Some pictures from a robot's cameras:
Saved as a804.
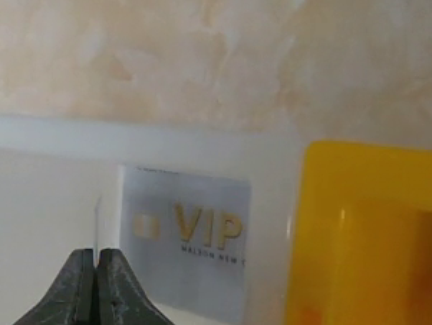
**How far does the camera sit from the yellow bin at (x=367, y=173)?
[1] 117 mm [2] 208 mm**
[1]

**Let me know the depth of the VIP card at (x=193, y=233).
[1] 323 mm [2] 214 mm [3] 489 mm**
[2]

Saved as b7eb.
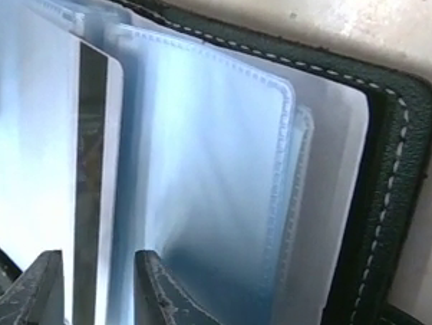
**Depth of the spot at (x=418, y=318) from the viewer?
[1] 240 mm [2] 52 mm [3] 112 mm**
[3]

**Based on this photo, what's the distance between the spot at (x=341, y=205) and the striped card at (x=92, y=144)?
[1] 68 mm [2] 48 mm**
[1]

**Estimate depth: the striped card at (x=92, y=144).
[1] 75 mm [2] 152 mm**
[2]

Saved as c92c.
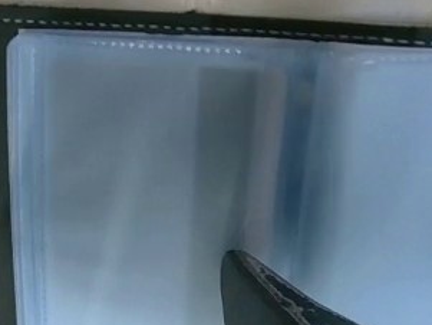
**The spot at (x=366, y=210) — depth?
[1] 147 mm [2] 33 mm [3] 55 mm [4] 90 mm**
[1]

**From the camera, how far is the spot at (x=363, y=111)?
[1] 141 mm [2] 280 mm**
[1]

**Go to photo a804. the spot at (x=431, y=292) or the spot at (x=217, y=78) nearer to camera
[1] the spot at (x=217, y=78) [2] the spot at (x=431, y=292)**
[2]

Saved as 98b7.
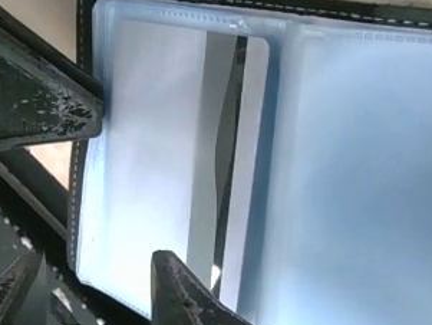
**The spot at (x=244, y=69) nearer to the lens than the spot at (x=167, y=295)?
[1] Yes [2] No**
[2]

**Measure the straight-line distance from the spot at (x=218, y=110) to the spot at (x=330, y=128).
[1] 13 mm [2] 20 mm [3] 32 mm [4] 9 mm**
[3]

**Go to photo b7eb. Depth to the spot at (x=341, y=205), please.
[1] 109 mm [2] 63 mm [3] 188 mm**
[1]

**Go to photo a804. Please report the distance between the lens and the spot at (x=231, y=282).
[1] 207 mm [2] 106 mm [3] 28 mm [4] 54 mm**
[1]

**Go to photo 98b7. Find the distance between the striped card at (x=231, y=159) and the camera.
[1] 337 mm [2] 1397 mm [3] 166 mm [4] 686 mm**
[3]

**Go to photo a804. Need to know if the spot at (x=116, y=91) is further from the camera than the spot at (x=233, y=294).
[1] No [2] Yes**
[2]

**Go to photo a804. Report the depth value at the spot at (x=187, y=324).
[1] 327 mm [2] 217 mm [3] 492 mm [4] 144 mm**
[2]

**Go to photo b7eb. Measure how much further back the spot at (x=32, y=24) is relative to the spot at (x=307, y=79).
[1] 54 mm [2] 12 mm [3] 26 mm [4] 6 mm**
[1]

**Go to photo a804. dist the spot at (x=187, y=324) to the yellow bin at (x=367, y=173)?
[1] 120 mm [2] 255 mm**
[1]

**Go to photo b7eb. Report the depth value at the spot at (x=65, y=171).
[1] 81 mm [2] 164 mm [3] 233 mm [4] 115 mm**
[2]

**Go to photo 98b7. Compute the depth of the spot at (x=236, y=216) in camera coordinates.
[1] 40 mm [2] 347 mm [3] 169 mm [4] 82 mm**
[3]

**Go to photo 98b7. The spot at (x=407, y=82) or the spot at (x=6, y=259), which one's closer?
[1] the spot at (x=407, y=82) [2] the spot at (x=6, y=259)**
[1]

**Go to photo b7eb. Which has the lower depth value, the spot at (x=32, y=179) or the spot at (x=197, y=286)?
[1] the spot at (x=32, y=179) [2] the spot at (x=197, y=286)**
[2]

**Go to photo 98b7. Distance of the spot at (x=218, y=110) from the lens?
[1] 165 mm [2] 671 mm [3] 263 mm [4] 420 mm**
[1]

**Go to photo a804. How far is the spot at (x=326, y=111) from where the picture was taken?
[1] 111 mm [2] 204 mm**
[2]

